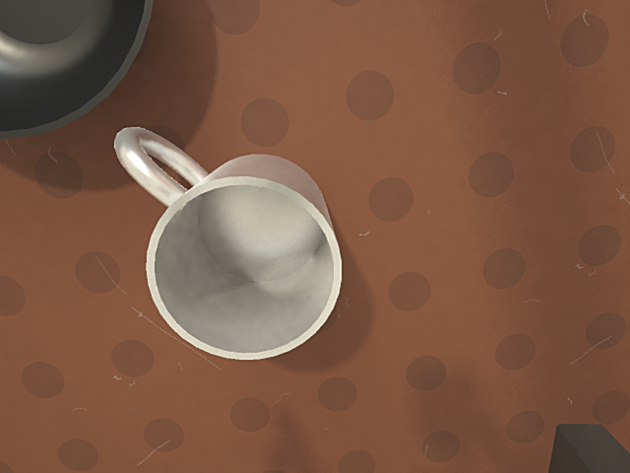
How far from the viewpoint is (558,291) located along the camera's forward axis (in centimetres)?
26.9

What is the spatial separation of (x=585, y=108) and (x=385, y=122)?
106 millimetres

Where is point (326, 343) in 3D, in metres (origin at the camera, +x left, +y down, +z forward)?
(-0.007, 0.064, 0.272)

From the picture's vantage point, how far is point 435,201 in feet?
0.823

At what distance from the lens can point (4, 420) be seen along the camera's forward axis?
0.912 feet

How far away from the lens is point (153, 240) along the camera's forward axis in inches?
6.58

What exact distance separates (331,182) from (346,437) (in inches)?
6.45

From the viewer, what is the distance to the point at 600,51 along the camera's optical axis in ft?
0.764

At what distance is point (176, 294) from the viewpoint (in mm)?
189

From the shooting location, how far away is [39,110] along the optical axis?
20.3 cm

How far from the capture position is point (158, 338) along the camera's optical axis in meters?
0.267

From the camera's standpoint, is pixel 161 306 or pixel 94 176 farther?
pixel 94 176

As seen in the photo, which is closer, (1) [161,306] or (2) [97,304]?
(1) [161,306]

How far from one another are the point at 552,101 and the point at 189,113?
7.46 inches

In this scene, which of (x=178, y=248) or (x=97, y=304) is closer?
(x=178, y=248)

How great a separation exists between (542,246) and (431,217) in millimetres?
68

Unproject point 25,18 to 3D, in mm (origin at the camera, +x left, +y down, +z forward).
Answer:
(137, -103, 215)

